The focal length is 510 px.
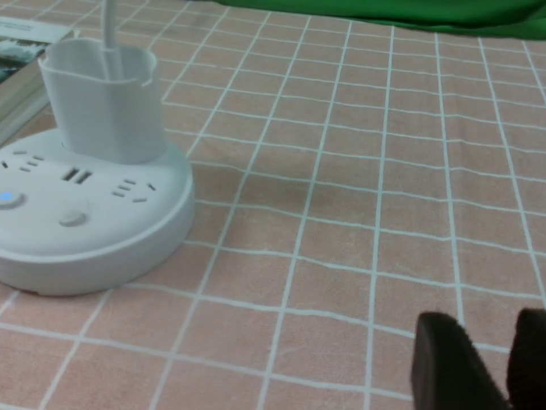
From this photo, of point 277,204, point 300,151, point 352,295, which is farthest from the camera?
point 300,151

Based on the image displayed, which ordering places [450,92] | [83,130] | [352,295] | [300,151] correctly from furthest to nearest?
[450,92] → [300,151] → [83,130] → [352,295]

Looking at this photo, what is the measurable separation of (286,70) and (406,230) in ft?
0.766

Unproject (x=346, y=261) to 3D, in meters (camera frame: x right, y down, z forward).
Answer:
(0.044, 0.034, 0.307)

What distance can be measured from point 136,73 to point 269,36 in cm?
27.6

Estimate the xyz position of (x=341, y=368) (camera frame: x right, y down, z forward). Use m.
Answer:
(0.034, 0.080, 0.251)

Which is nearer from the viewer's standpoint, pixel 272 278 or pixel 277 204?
pixel 272 278

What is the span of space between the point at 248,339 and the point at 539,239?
202mm

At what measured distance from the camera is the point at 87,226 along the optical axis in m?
0.277

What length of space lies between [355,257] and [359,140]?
130 millimetres

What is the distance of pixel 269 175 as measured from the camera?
1.208ft

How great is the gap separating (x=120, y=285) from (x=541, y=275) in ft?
0.803

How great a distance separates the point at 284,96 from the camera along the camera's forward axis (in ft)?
1.502

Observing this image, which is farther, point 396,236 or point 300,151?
point 300,151

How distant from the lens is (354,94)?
1.535ft

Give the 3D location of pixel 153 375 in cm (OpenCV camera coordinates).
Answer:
(-5.6, 8.0, 24.4)

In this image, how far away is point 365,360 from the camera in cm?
25.6

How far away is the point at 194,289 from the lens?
0.936 ft

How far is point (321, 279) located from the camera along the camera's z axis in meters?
0.295

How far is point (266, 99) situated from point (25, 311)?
0.862ft

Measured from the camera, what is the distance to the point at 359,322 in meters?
0.273

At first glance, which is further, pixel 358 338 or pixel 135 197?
pixel 135 197

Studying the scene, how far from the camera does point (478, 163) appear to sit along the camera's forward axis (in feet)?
1.286
